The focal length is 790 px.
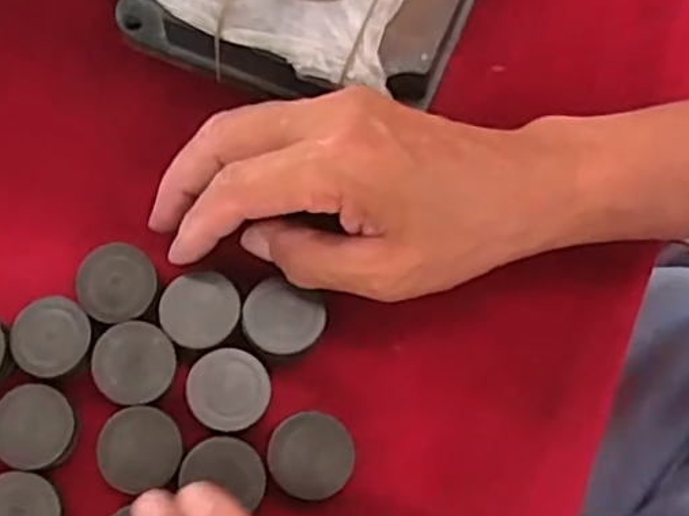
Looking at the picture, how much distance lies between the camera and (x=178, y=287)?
317 millimetres

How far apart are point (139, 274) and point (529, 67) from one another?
0.197 m

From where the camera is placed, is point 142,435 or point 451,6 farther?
point 451,6

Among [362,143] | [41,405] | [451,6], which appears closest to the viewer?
[362,143]

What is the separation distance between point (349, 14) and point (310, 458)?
18.0 cm

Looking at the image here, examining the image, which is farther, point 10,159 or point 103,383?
point 10,159

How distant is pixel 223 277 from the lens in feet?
1.045

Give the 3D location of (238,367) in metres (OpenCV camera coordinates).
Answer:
(-0.042, 0.044, 0.309)

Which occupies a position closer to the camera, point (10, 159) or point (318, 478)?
point (318, 478)

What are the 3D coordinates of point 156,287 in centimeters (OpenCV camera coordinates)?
(-7.7, 1.2, 31.6)

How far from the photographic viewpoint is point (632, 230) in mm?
310

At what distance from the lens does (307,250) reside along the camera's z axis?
29.8cm

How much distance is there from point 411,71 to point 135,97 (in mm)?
124

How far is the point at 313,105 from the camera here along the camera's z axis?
0.960 feet

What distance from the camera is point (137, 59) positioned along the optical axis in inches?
13.98

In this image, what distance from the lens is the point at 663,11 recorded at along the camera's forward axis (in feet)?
1.242

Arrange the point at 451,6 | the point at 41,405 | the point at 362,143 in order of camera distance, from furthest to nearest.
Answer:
the point at 451,6
the point at 41,405
the point at 362,143

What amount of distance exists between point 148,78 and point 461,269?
0.169 meters

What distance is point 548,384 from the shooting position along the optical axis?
31.9 cm

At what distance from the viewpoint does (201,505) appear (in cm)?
26.9

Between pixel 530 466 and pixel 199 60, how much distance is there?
8.68 inches

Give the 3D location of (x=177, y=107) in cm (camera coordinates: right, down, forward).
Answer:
(-7.5, -6.7, 34.8)

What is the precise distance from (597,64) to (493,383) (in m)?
0.156
